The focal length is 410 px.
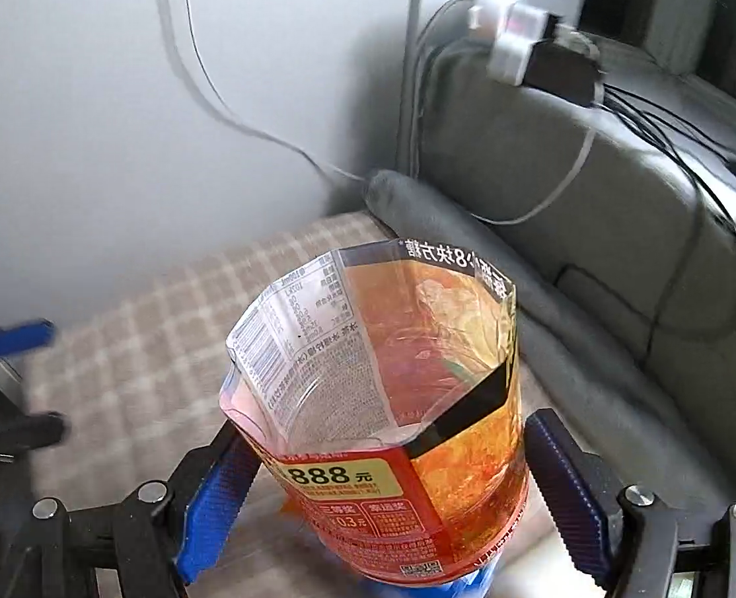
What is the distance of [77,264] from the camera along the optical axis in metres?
0.385

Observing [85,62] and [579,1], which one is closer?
[85,62]

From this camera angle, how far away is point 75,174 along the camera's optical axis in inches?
12.76

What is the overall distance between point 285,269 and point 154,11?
0.973 ft

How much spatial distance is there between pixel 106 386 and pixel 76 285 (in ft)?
0.574

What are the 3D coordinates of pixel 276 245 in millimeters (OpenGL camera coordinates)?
(-101, 59, -441)

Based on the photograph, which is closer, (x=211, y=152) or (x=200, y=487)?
(x=200, y=487)

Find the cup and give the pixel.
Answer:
(390, 416)

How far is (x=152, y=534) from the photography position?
62mm

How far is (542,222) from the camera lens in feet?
1.054

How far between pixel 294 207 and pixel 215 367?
0.807 feet

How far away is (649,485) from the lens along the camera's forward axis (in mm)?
226

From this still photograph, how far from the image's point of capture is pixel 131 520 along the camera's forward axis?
0.213 feet

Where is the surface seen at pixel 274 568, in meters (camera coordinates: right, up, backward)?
(-0.065, -0.178, -0.223)

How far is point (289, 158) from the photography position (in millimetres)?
449

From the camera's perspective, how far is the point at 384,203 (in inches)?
17.16

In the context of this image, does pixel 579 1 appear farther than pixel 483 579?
Yes

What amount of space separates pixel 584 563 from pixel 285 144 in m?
0.457

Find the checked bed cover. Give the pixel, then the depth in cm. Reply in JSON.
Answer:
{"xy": [139, 337], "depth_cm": 34.8}
